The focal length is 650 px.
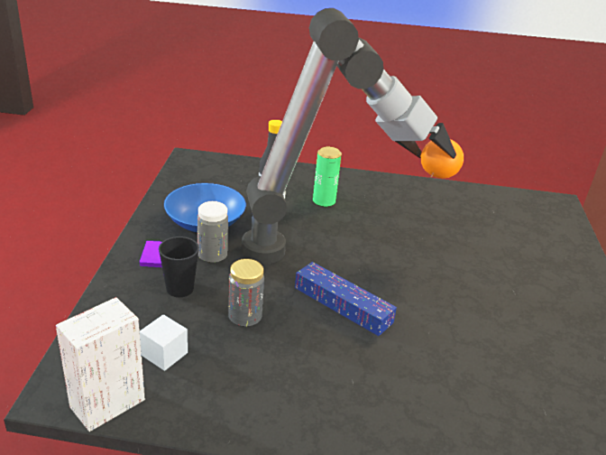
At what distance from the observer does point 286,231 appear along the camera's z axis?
1.425 metres

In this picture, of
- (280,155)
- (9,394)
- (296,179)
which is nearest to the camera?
(280,155)

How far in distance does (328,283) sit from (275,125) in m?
0.351

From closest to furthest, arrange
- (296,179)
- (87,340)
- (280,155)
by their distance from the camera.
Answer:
1. (87,340)
2. (280,155)
3. (296,179)

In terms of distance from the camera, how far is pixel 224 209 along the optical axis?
4.148 feet

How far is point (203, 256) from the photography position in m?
1.298

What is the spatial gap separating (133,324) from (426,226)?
0.795 m

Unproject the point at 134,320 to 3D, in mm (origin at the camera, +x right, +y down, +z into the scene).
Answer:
(-237, 131, 903)

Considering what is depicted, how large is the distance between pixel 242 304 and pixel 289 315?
11.1 cm

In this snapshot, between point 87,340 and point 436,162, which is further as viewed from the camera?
point 436,162

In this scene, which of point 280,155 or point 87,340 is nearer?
point 87,340

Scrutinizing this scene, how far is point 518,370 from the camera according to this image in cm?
112.9

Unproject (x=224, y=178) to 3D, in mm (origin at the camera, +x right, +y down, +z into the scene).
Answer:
(-196, -122, 1600)

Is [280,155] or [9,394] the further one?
[9,394]

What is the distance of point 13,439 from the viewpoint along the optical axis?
173.2cm

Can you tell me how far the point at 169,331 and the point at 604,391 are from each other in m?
0.726

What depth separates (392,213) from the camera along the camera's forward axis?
5.001ft

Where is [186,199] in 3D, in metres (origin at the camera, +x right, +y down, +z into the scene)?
(-0.265, -0.063, 1.457)

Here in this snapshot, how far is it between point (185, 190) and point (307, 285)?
15.98 inches

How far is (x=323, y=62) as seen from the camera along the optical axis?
1.122 meters

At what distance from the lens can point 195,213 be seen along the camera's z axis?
4.752ft

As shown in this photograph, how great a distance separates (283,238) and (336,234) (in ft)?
0.485

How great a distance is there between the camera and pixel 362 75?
1.142 metres
